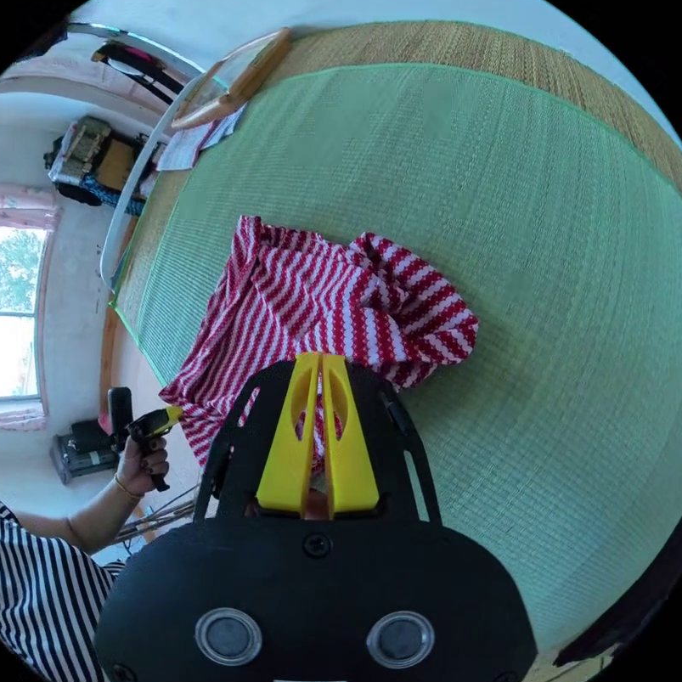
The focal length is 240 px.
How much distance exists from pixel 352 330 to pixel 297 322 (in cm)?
11.4

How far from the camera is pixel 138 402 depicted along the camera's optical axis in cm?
205.7

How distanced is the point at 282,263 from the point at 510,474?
401 millimetres

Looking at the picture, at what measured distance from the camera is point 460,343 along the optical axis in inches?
8.61

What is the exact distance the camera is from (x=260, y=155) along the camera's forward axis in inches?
16.11

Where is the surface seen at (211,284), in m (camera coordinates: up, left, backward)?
(0.119, 0.263, -0.437)

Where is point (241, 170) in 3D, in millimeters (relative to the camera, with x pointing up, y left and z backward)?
(389, 211, -432)

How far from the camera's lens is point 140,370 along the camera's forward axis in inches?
79.54

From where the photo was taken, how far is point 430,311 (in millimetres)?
248

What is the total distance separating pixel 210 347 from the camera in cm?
38.0

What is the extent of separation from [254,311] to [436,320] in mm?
259

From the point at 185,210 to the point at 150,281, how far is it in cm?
24.4

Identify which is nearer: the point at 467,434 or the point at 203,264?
the point at 467,434

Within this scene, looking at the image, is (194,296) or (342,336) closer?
(342,336)

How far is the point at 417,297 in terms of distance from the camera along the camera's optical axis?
0.255 metres

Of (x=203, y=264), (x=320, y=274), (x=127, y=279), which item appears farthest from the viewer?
(x=127, y=279)

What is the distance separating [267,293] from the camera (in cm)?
33.6

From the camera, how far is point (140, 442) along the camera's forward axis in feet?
1.242

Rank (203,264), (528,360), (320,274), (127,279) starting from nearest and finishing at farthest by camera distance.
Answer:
(528,360), (320,274), (203,264), (127,279)

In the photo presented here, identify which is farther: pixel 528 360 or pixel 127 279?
pixel 127 279

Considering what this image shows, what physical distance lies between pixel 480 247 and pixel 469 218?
1.56 inches

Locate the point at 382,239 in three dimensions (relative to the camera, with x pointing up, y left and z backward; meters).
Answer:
(0.113, -0.048, -0.256)

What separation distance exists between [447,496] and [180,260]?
72.0cm
